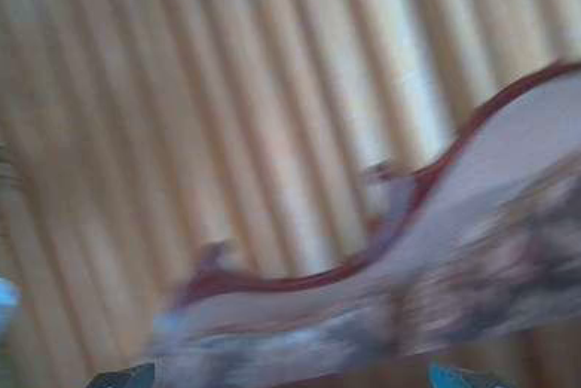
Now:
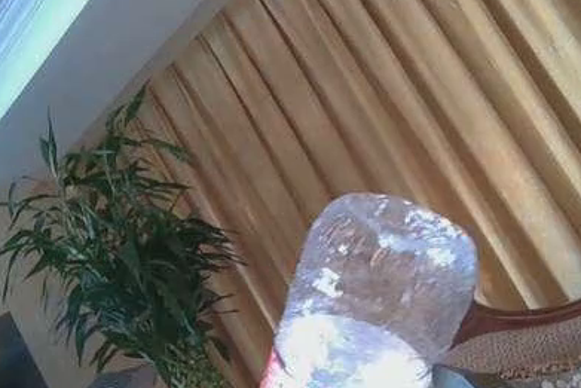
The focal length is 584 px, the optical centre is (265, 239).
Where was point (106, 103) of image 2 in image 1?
out of view
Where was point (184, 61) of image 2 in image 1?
out of view
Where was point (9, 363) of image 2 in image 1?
out of view
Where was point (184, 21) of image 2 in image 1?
out of view
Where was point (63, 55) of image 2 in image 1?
out of view
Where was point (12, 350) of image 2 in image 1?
out of view
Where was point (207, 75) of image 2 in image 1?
out of view
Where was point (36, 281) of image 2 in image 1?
out of view
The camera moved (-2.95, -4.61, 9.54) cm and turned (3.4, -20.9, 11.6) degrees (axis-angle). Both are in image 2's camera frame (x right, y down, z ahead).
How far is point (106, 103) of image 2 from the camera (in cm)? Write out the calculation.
Match in image 1: out of view, so can't triangulate
Estimated depth ~ 272.0 cm
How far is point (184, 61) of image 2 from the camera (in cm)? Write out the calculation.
Match in image 1: out of view, so can't triangulate
Estimated depth ~ 272.0 cm
